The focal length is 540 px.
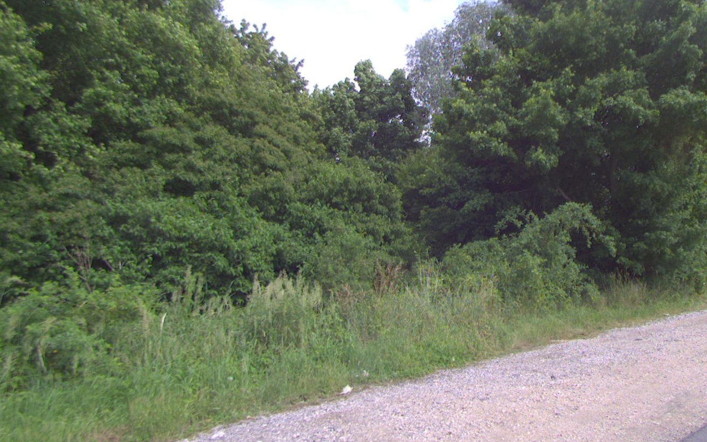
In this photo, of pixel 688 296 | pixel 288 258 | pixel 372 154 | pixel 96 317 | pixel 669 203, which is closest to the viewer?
pixel 96 317

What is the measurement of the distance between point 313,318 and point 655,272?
1061 cm

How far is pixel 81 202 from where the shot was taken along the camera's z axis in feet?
30.7

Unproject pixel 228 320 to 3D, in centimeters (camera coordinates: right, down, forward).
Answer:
(-174, 134, 776)

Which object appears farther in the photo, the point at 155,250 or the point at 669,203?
the point at 669,203

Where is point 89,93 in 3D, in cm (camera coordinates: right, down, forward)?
(-509, -236, 1115)

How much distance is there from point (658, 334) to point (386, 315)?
4.52m

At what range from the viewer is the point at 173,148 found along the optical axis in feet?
37.0

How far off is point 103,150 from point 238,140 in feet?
8.18

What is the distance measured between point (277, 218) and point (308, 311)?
3.99 m

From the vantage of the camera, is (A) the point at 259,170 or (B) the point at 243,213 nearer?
(B) the point at 243,213

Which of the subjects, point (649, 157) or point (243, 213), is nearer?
point (243, 213)

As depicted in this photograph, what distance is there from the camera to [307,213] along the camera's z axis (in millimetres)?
10604

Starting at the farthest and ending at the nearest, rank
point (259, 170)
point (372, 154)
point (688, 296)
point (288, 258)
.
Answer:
point (372, 154) → point (688, 296) → point (259, 170) → point (288, 258)

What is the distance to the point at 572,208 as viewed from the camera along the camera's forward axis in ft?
43.2

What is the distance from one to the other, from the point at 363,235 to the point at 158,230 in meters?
3.89

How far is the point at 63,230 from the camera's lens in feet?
30.0

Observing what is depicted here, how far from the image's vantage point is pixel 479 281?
10.3m

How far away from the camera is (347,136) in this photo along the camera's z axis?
28494mm

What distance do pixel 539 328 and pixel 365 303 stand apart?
9.80 feet

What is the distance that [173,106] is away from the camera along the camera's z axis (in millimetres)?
12309

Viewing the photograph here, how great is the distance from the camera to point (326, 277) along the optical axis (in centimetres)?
930

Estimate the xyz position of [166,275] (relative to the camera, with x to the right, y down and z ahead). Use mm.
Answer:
(-3015, 853, 9105)
